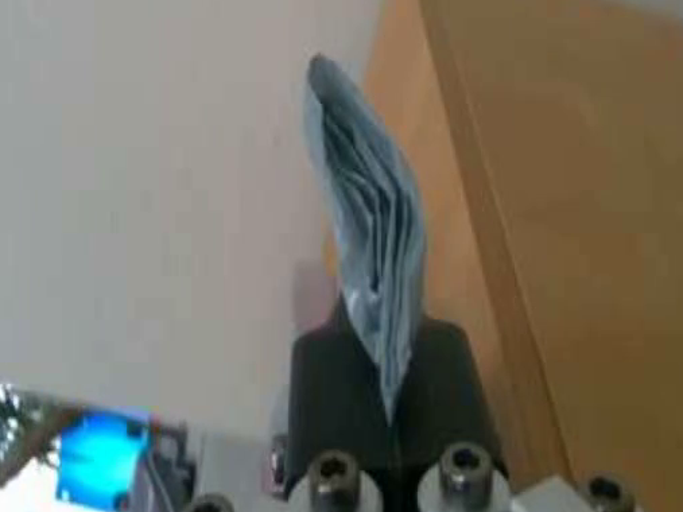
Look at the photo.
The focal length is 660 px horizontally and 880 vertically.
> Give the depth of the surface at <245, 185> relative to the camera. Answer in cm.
Roughly 53.3 centimeters.
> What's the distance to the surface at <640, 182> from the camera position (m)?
It's 0.287 meters away.
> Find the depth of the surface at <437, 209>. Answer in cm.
About 27.1 centimeters from the camera.
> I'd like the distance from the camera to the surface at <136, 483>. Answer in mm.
Roughly 5667 millimeters.
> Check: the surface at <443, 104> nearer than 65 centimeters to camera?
Yep
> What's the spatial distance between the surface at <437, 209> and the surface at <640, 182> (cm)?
9.2 centimeters
